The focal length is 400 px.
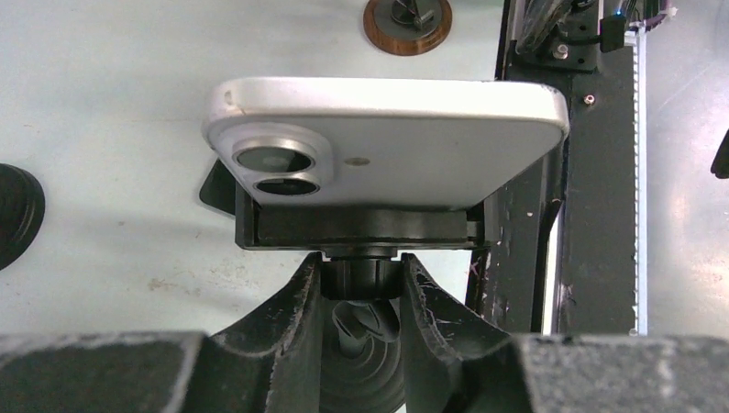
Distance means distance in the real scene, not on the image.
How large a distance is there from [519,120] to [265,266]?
0.305 metres

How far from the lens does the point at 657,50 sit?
1.249 feet

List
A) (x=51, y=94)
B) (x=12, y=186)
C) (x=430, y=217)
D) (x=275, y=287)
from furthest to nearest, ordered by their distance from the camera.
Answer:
(x=51, y=94), (x=12, y=186), (x=275, y=287), (x=430, y=217)

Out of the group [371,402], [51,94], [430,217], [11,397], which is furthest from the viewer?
[51,94]

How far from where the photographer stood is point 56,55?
17.57 inches

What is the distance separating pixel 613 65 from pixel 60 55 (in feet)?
1.928

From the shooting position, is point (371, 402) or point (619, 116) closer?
point (371, 402)

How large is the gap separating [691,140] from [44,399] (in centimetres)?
45.6

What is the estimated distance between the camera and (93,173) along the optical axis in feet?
1.285

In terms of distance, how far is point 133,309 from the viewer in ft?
1.126

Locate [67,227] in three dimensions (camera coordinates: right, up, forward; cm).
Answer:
(-28.1, -2.0, 37.5)

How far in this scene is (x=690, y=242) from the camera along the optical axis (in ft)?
1.039

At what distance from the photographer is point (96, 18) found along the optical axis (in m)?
0.459

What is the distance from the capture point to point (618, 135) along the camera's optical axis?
13.90 inches

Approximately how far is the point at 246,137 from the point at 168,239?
33.2 cm

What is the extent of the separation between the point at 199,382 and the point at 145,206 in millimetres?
386

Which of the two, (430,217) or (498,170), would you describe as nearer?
(498,170)

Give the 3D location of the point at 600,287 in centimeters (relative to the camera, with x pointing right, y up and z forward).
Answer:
(19.0, -6.6, 31.1)

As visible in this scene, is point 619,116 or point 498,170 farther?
point 619,116

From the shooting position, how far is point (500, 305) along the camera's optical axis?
317mm

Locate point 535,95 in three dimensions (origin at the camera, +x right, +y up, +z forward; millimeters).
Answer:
(31, 20, 71)

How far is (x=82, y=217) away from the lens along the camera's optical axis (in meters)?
0.377

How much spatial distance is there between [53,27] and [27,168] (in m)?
0.179
